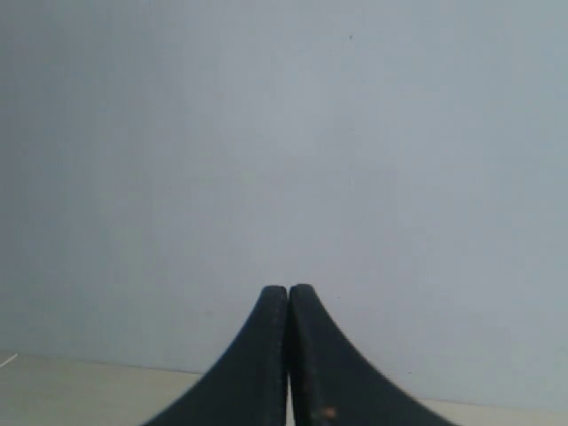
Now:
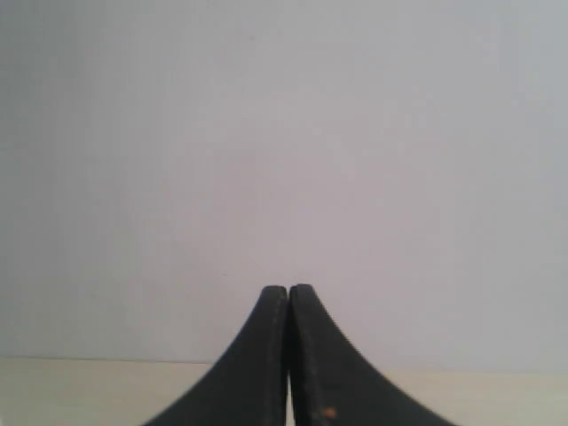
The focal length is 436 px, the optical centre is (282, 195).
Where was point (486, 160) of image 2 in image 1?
out of view
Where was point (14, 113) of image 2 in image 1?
[124, 143]
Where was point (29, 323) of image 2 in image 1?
[150, 338]
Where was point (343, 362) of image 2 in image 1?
on the gripper
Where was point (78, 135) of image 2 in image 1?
[182, 161]
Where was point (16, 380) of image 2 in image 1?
[142, 393]
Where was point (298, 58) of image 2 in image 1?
[409, 62]
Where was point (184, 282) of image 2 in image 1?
hidden
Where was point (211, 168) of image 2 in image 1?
[315, 188]
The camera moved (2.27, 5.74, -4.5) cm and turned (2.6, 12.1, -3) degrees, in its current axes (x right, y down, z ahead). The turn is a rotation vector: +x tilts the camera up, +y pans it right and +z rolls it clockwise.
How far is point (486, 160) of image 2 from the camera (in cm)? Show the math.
In image 1: out of view, so can't triangulate
Depth ≈ 59.2 cm
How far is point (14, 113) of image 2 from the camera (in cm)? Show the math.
In image 1: (124, 143)
Lens distortion: small
Without the rotation = (124, 143) rotated by (-2.6, -12.1, 3) degrees = (13, 147)
Shift in y = 147 - 113 = 34 px
Pixels from centre = 147 - 195 = -48 px
Depth = (focal length * move down - pixels from centre * move ahead) / shift = (436 * 5.74 - (-48) * (-4.5)) / 34 = (2502.64 - 216) / 34 = 2286.64 / 34 = 67.3 cm
